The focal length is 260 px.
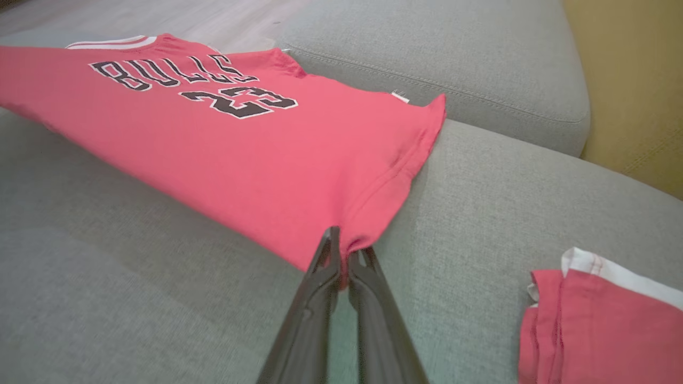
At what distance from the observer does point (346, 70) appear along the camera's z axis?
41.5 centimetres

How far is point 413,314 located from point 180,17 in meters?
1.56

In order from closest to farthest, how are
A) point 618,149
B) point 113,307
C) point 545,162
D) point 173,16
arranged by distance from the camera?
point 113,307, point 545,162, point 618,149, point 173,16

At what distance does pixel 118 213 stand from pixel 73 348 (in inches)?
3.56

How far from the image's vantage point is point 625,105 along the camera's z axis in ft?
1.20

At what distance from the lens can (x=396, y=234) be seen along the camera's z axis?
0.19 meters

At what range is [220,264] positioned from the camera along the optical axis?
6.80 inches

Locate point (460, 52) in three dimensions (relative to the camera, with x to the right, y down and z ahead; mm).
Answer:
(184, -251, 403)

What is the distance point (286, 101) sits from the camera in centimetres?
24.6

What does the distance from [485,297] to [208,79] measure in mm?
319

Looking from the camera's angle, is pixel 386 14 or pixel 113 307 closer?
pixel 113 307

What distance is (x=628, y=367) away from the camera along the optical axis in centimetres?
12.9

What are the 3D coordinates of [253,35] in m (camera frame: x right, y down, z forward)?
(-0.371, -0.747, 1.086)

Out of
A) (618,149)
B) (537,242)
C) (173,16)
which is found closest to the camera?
(537,242)

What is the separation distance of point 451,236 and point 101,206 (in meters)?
0.26

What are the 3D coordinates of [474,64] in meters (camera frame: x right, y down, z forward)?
(0.200, -0.225, 0.392)

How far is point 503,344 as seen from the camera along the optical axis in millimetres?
160

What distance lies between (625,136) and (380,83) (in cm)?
36.4

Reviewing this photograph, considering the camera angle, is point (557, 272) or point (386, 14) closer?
point (557, 272)

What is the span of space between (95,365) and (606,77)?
0.72 meters

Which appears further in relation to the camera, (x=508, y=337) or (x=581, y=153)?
(x=581, y=153)

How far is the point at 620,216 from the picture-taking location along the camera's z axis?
0.769ft

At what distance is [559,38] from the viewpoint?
0.47 m
